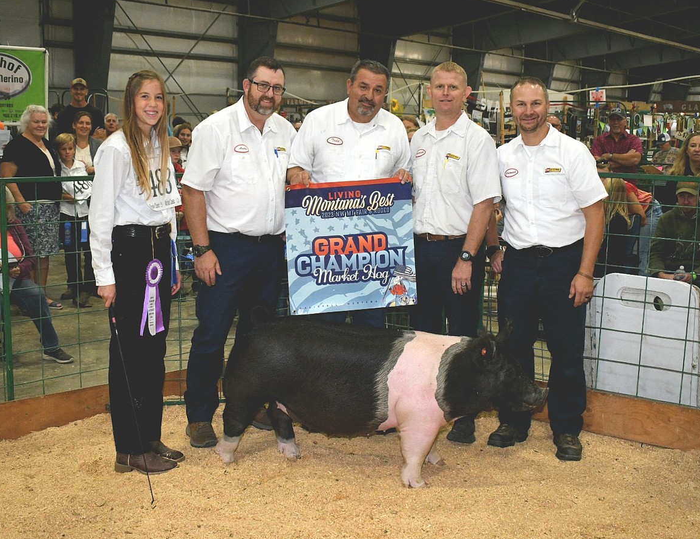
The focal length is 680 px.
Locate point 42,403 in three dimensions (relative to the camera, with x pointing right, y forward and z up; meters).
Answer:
(-1.73, 3.83, -0.75)

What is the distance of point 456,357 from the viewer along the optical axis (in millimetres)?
3151

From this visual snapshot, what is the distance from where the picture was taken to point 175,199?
3146 millimetres

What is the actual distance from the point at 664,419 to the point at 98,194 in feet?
10.2

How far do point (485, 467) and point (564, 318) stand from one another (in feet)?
2.82

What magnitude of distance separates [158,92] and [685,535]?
9.55 ft

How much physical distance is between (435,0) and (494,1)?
9.50 ft

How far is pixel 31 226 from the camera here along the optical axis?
5622 mm

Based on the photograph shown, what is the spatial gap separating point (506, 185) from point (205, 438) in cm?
204

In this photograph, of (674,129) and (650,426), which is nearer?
(650,426)

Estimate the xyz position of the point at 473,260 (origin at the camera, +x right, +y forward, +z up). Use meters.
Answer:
(0.64, 3.52, 0.05)

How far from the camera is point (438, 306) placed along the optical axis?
12.2 feet

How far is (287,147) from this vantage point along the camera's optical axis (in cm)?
360

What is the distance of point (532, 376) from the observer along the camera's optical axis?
3.65 m

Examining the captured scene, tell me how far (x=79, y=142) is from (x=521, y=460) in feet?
19.9

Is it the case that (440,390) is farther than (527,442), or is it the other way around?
(527,442)

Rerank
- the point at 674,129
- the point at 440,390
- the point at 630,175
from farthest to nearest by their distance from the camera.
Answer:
the point at 674,129 → the point at 630,175 → the point at 440,390

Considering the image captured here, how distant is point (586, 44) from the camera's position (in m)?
22.3

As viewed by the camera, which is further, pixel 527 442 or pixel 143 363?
pixel 527 442

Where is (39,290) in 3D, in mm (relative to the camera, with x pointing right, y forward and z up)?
(-2014, 4427, -135)

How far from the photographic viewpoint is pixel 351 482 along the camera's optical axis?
10.8ft

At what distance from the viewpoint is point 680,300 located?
12.6 ft

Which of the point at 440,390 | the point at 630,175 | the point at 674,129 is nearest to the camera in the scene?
the point at 440,390
